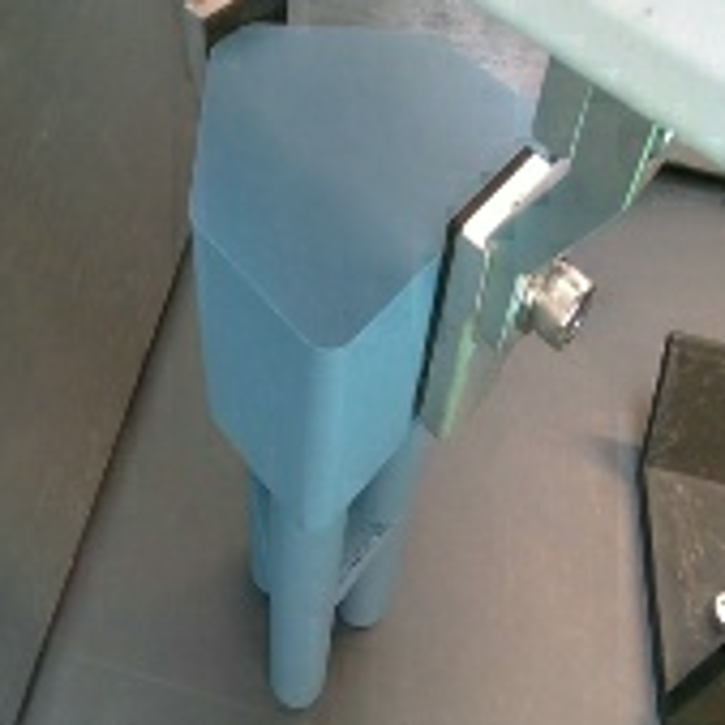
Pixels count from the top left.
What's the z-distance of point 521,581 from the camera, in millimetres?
Close to 253 mm.
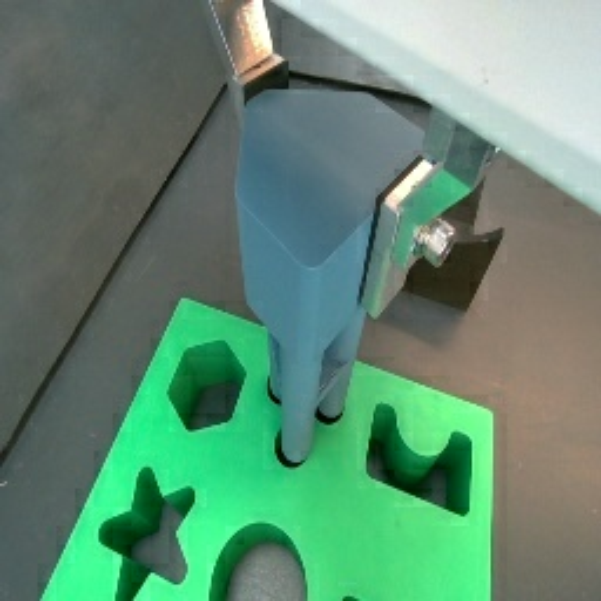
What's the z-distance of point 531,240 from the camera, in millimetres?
Close to 365 mm.
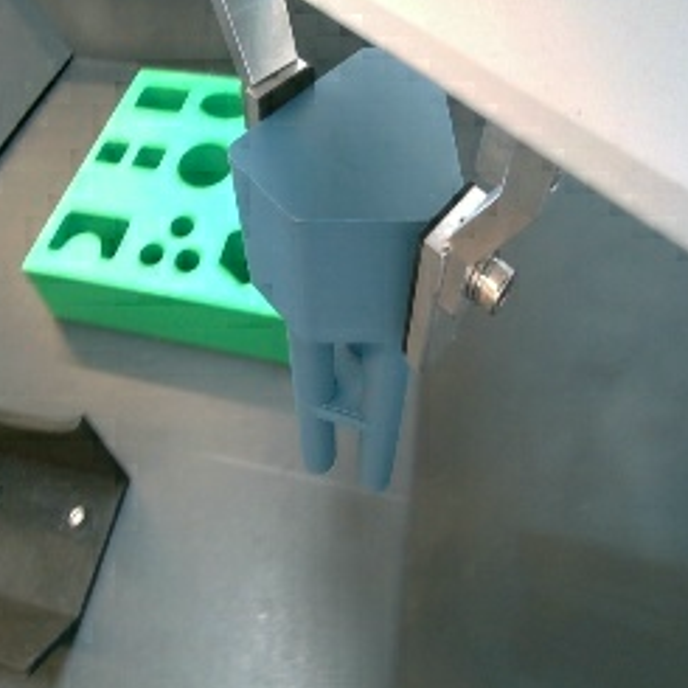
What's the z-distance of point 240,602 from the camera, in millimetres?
Close to 287 mm.
